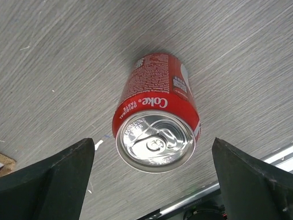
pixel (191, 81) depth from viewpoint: 24.9 centimeters.
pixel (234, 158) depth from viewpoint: 10.5 centimeters.
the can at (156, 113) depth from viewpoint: 14.4 centimeters.
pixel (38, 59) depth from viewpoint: 25.0 centimeters.
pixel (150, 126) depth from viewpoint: 14.7 centimeters.
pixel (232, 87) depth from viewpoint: 24.8 centimeters.
